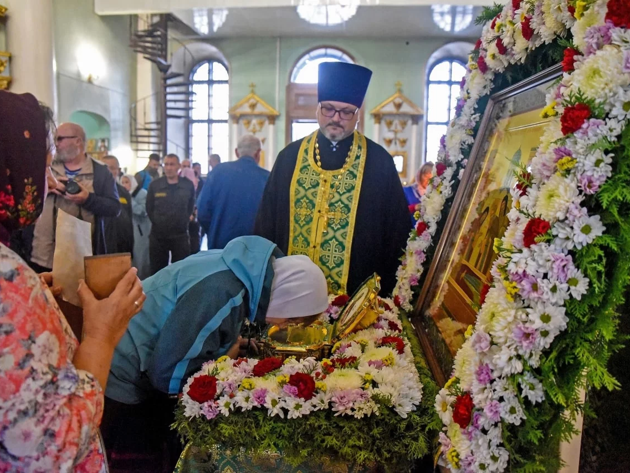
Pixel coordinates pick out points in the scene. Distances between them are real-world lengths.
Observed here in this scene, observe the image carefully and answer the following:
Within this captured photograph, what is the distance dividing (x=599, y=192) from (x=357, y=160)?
2.12 metres

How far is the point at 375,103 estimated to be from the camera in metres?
13.6

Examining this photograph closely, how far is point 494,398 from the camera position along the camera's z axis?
1.17 metres

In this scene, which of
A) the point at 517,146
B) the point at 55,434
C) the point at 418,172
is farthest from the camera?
the point at 418,172

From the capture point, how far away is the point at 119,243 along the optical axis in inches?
188

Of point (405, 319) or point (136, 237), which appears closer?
point (405, 319)

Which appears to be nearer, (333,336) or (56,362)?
(56,362)

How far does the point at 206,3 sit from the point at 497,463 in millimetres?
10080

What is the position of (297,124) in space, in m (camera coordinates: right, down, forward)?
(-0.45, -2.90, 13.81)

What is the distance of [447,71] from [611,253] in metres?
14.0

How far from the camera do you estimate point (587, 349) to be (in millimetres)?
1076

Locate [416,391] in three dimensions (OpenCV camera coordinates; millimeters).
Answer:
(289, 443, 1528)

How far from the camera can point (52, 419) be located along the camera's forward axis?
1003mm

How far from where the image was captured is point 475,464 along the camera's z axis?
3.88 ft

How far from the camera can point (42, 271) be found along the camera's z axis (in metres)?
3.28

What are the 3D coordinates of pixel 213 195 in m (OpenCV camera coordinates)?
(-0.92, -0.37, 4.82)

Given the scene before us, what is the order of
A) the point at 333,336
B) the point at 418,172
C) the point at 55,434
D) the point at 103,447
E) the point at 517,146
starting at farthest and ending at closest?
1. the point at 418,172
2. the point at 333,336
3. the point at 517,146
4. the point at 103,447
5. the point at 55,434

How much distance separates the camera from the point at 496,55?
186cm

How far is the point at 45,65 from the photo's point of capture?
325 inches

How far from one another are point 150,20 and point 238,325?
12771 millimetres

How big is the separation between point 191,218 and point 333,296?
164 inches

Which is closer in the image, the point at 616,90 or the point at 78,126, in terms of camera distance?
the point at 616,90

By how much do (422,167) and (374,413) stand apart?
15.1 feet
